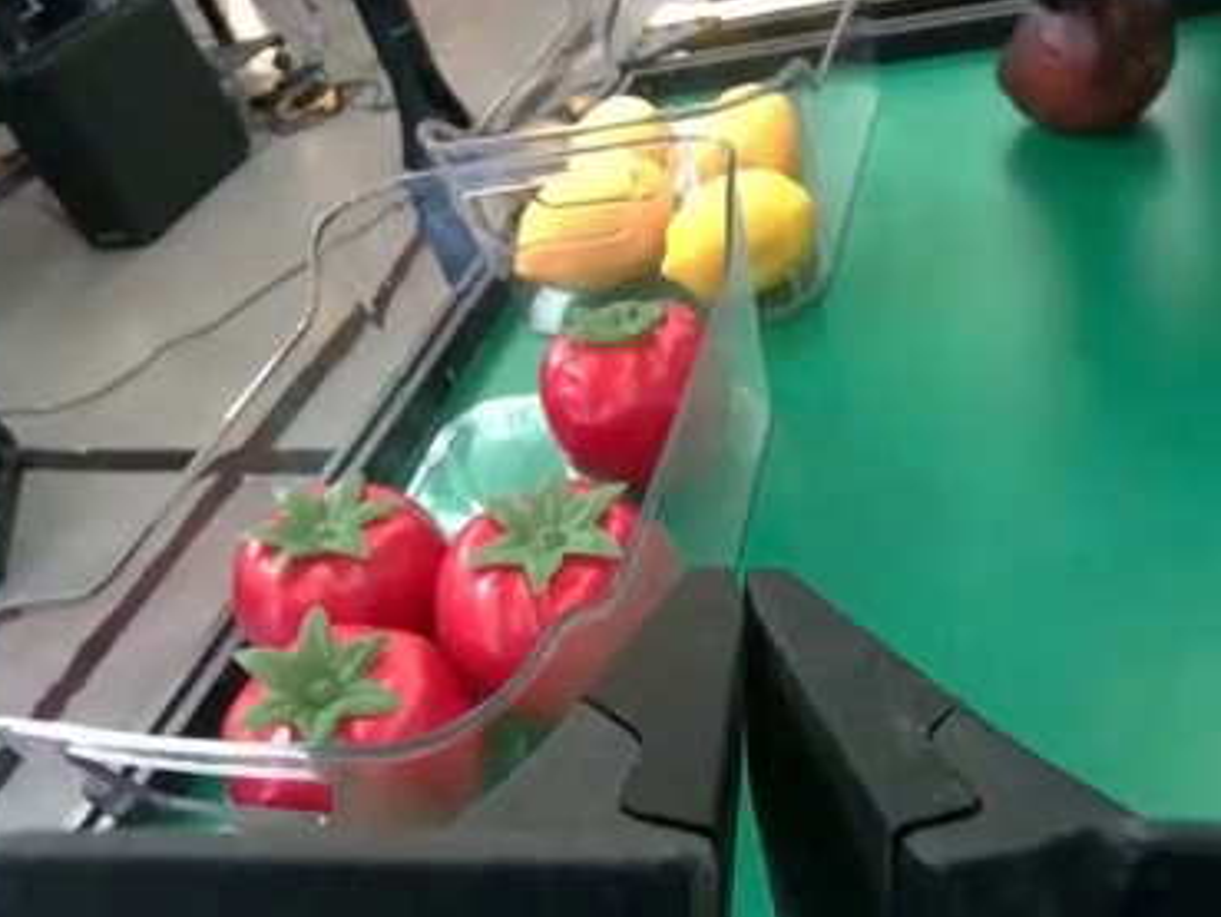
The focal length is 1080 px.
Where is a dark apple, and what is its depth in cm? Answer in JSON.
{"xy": [1093, 48], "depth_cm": 47.6}
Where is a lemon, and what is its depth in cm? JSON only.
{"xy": [779, 210], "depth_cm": 45.4}
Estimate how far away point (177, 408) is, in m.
2.437
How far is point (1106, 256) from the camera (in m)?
0.429
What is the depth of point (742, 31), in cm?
68.9
